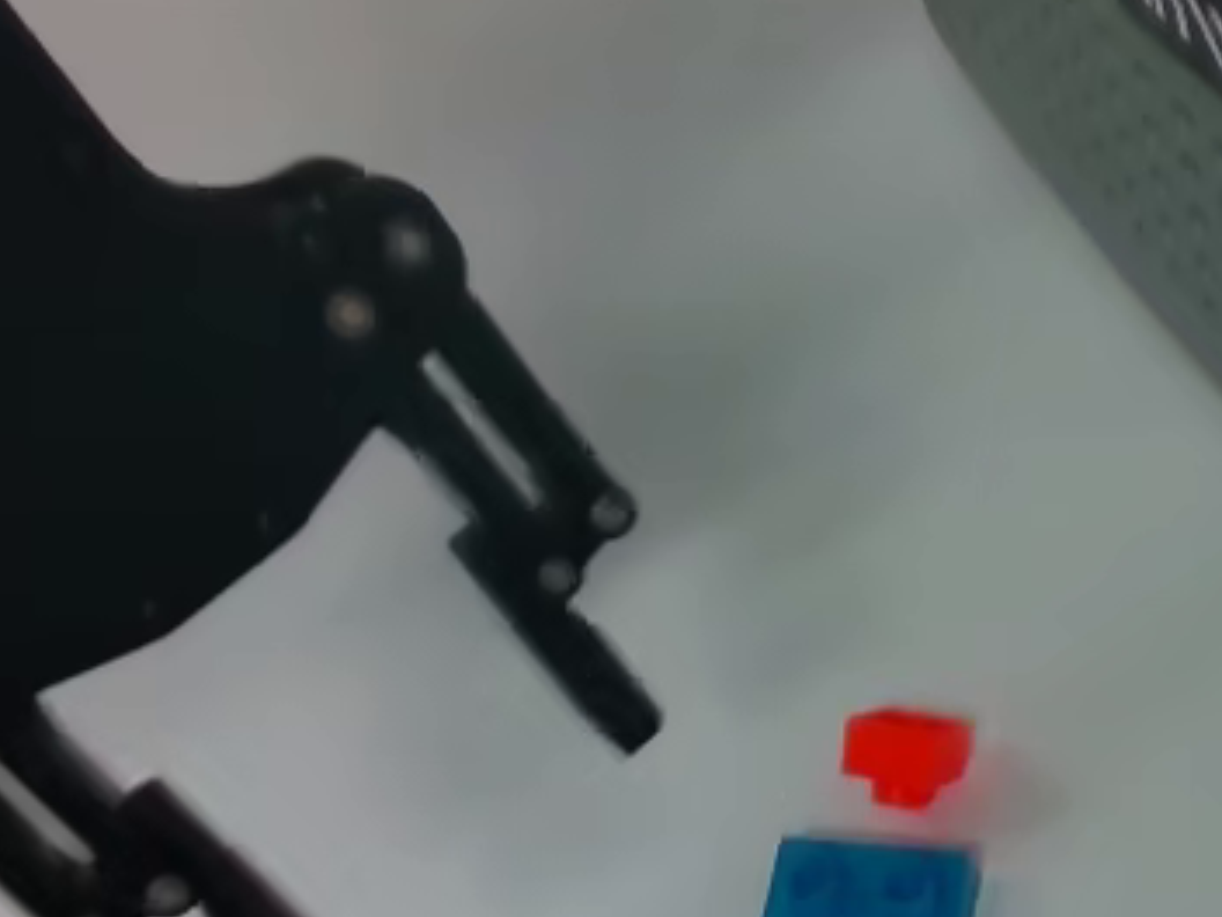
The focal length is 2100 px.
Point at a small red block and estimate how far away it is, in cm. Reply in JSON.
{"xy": [897, 748], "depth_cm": 33.0}
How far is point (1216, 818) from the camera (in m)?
0.32
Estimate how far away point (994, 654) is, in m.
0.35
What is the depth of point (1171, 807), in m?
0.32
